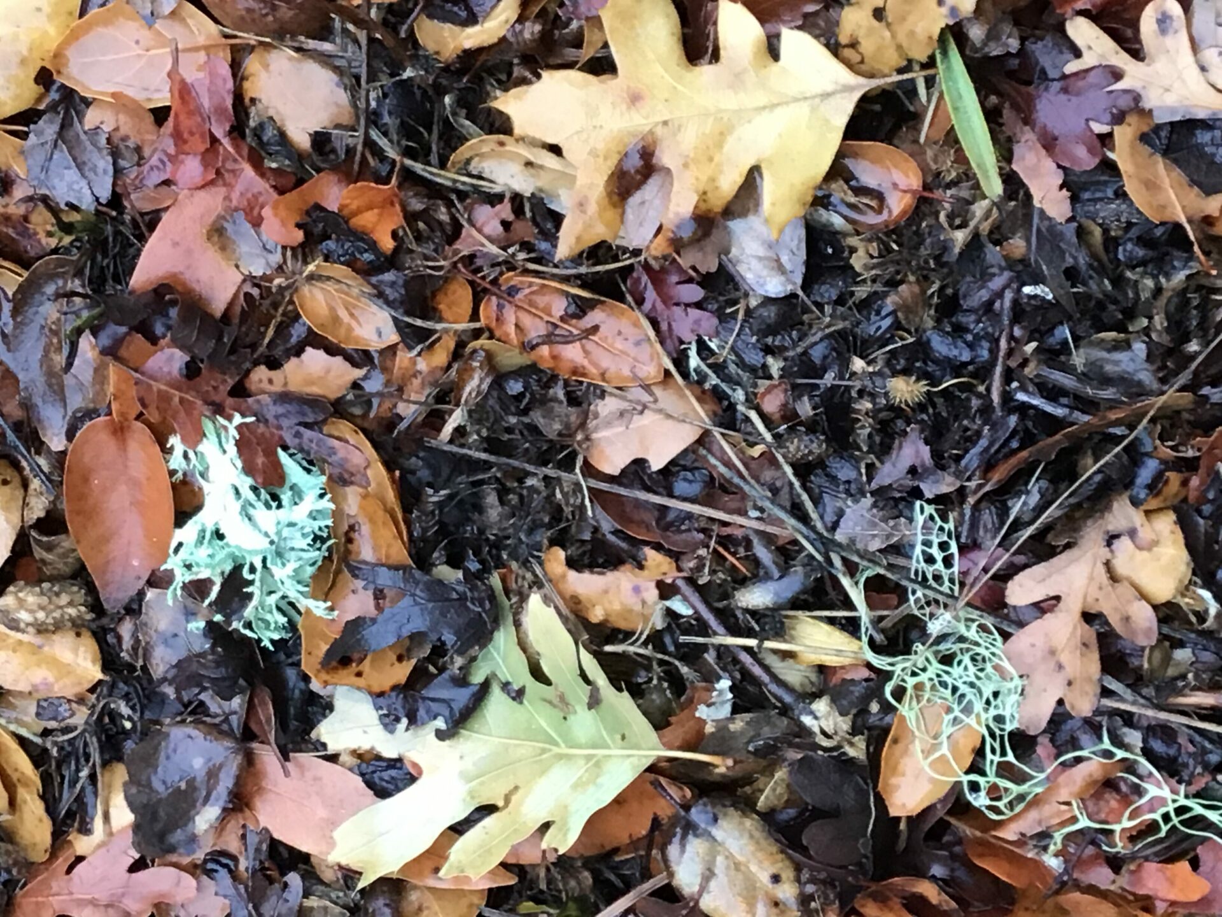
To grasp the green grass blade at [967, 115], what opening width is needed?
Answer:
about 0.3 inches
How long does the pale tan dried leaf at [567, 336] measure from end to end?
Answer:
about 2.0 inches
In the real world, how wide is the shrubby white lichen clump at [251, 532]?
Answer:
about 1.9 inches
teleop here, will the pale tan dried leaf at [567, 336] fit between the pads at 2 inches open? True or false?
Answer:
true
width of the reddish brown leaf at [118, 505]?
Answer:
about 1.2 inches
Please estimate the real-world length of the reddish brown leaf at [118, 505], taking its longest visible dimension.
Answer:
about 2.0 inches
